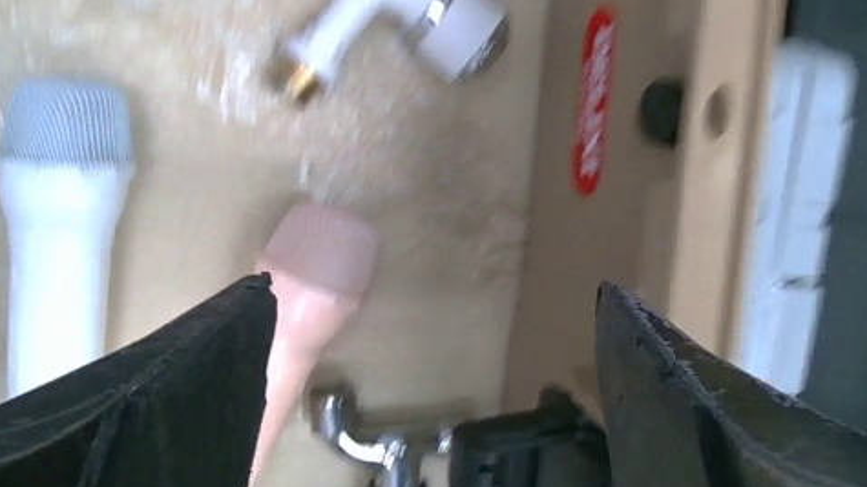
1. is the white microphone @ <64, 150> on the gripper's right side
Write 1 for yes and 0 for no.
0
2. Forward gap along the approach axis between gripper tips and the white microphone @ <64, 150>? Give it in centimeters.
12.9 cm
